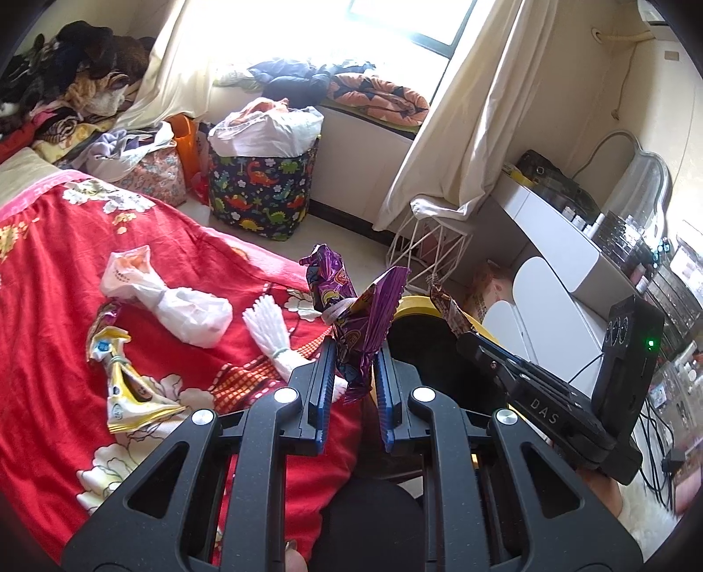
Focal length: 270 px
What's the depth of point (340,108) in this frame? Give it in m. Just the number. 1.215
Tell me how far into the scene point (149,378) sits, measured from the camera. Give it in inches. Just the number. 7.6
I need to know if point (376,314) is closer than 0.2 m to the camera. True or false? true
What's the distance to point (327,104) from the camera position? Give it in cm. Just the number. 120.6
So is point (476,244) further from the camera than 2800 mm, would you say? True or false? false
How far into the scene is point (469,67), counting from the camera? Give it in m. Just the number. 0.843
